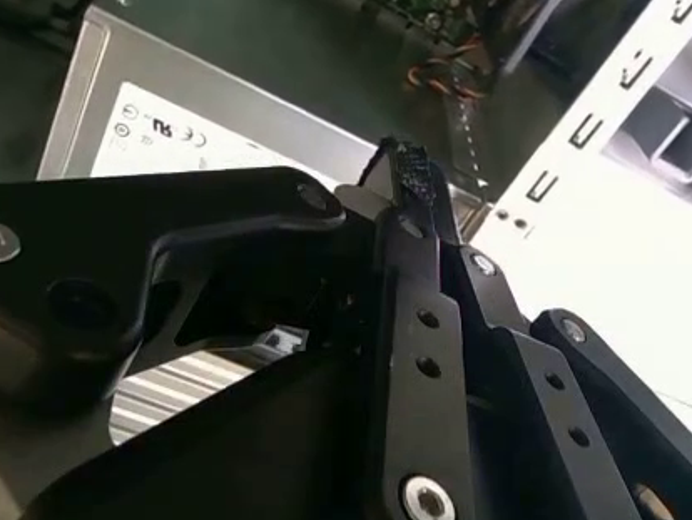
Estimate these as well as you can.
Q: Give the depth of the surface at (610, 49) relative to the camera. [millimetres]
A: About 180 mm.
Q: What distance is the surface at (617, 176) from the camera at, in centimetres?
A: 38.8 cm, roughly.
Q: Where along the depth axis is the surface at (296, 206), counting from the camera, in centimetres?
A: It's 10.6 cm away.
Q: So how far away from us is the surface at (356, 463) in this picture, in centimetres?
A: 6.9 cm or so.
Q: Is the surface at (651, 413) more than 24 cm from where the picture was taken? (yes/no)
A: no
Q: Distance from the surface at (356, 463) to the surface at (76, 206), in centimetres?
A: Looks like 4.7 cm.
